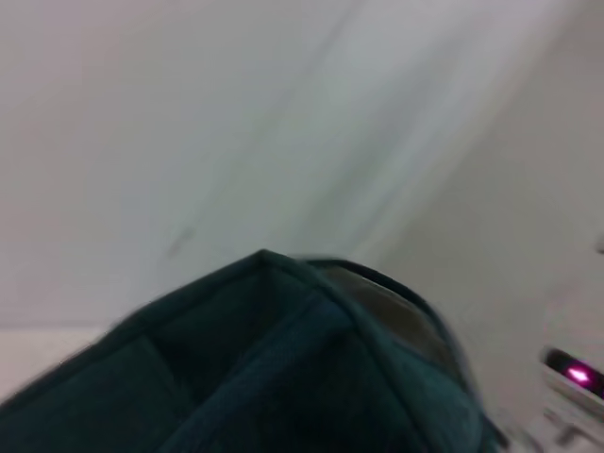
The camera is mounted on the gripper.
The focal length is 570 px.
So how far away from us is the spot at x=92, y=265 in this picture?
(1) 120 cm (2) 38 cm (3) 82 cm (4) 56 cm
(4)
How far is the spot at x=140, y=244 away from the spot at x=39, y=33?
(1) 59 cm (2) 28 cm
(2)
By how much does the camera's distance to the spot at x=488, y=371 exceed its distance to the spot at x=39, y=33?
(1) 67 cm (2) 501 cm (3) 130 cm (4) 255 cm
(3)
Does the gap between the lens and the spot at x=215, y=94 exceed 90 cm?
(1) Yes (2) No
(2)
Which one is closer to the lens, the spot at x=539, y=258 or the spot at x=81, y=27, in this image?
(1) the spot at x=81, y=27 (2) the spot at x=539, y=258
(1)
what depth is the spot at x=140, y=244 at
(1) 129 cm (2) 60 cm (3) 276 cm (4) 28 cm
(2)
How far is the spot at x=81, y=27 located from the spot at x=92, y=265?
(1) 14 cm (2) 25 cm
(2)
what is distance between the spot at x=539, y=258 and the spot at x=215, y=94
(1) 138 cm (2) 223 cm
(1)
